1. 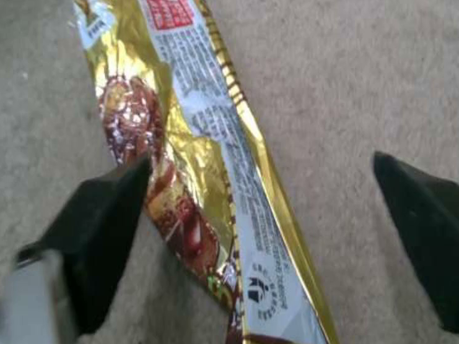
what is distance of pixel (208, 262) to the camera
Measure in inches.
Approx. 6.0 inches.
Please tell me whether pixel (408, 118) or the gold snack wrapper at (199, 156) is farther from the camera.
Pixel (408, 118).
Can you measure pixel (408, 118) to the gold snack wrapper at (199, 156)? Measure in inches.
Approx. 6.4 inches.
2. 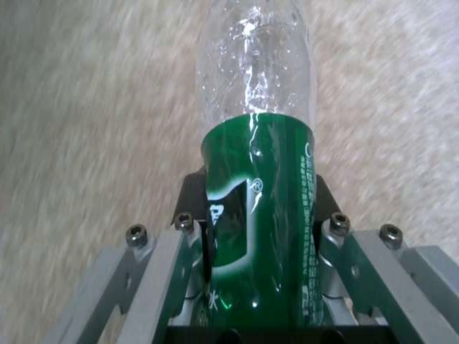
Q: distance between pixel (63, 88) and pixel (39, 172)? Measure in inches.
Approx. 1.6 inches.
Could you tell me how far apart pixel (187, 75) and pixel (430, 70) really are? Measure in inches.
Approx. 8.4 inches.
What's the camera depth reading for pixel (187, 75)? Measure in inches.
Approx. 6.3 inches.
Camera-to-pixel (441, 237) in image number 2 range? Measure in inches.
Approx. 6.9 inches.
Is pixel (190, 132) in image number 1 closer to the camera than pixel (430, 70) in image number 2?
Yes.
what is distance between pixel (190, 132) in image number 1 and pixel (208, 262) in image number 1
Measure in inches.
Approx. 2.1 inches.
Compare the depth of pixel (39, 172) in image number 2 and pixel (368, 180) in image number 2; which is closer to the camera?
Pixel (39, 172) in image number 2.
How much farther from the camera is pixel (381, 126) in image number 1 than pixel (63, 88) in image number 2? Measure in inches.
3.0 inches.
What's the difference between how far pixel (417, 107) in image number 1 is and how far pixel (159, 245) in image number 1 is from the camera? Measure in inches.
Approx. 1.8 inches.
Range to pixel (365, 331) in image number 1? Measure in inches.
Approx. 6.3 inches.
